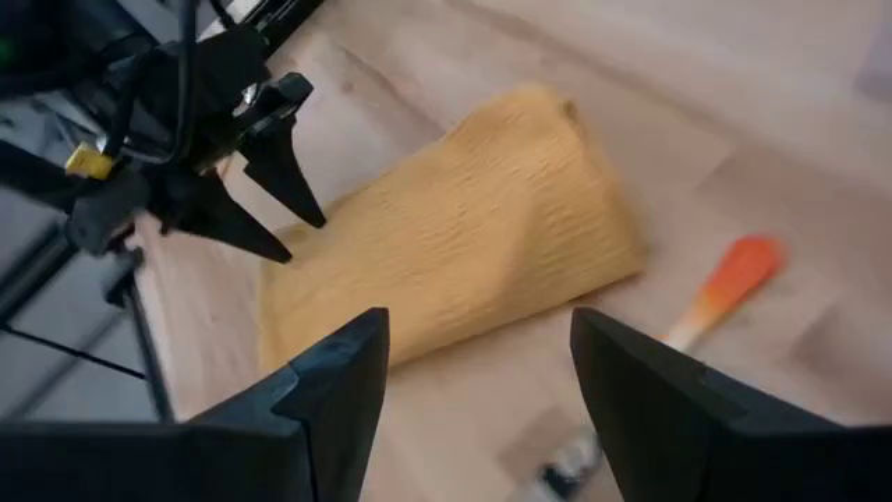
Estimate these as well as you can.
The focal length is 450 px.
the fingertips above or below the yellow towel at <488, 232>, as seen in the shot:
below
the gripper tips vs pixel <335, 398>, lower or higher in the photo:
higher
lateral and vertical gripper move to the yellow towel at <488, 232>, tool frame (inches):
0.6 right / 1.1 down
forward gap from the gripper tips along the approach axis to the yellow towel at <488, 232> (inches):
6.4
